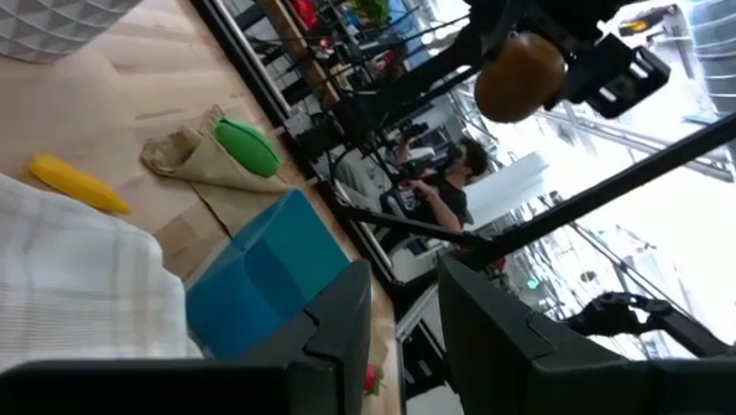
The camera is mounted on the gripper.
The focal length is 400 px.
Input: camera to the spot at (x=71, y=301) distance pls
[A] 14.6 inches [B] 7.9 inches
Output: [B] 7.9 inches
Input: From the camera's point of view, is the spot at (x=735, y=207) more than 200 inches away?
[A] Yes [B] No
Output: [B] No
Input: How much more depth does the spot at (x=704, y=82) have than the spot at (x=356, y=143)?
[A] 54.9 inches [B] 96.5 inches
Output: [A] 54.9 inches
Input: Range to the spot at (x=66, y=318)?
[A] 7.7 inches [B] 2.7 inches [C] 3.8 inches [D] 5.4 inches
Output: [A] 7.7 inches
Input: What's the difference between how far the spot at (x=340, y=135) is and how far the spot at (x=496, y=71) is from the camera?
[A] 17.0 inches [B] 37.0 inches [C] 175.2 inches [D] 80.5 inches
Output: [A] 17.0 inches
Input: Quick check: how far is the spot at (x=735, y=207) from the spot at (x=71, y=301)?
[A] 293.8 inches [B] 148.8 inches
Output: [B] 148.8 inches
